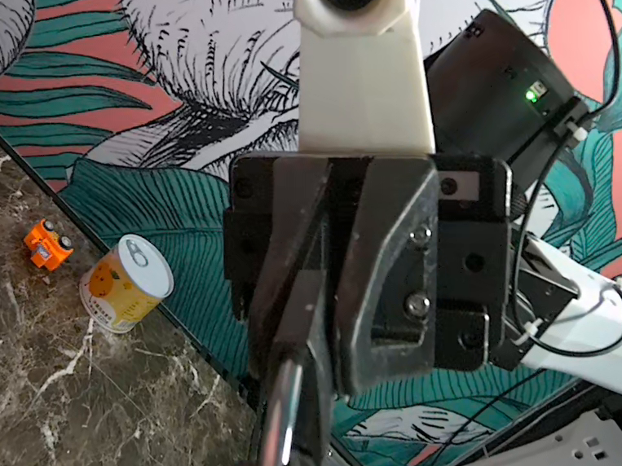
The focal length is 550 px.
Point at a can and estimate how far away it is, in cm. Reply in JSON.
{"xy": [126, 283], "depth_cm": 54.7}
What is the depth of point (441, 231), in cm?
18.8
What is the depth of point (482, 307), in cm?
18.7
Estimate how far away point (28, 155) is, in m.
0.716
